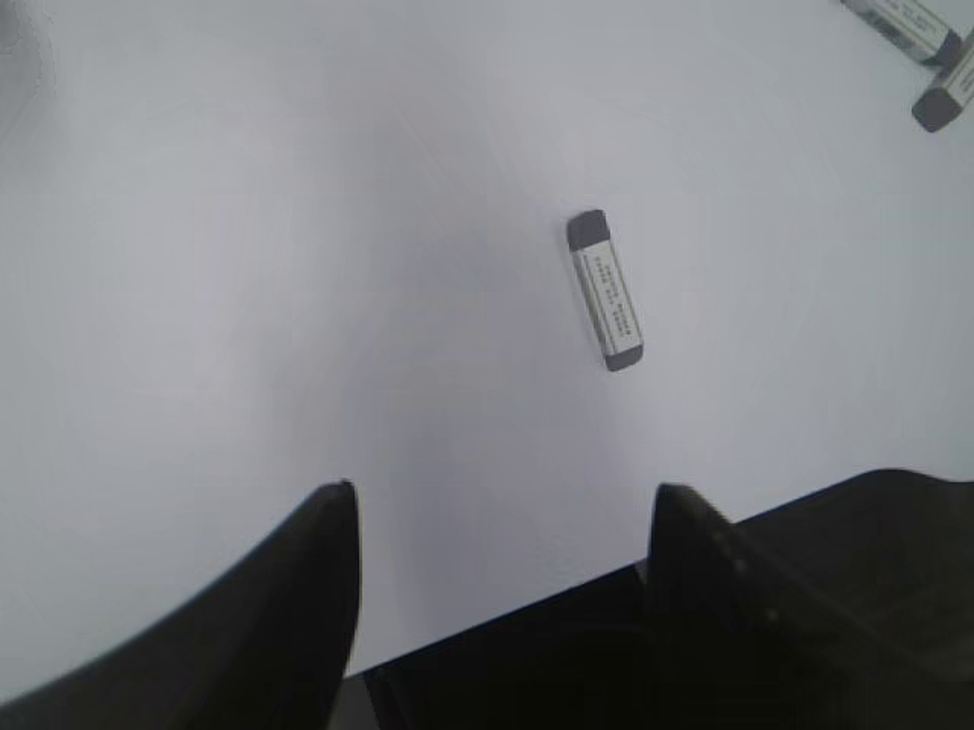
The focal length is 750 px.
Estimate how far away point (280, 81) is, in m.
0.269
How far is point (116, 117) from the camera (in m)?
0.259
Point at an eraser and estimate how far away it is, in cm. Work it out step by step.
Pixel: (589, 239)
Opposite edges: (581, 215), (628, 366)
Size in pixels = √((628 - 581)² + (366 - 215)²) = 158 px
Real size ≈ 6.3 cm
Distance = focal length × real size / size in pixels = 750 × 6.3 / 158 = 29.9 cm
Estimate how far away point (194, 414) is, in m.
0.271
